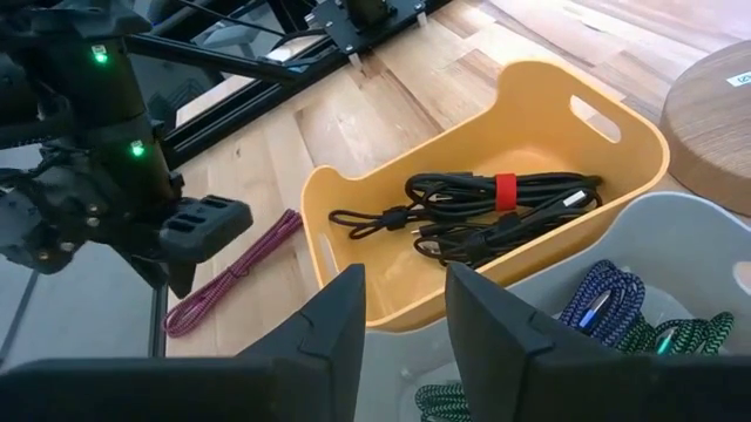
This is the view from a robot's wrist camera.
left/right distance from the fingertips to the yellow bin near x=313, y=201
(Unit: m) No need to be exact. Left: 0.05 m.
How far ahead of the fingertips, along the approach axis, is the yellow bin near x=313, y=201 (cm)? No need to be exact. 17 cm.
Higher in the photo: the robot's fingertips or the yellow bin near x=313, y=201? The yellow bin near x=313, y=201.
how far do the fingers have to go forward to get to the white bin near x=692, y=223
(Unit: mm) 65 mm.
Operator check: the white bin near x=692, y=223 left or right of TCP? Right.
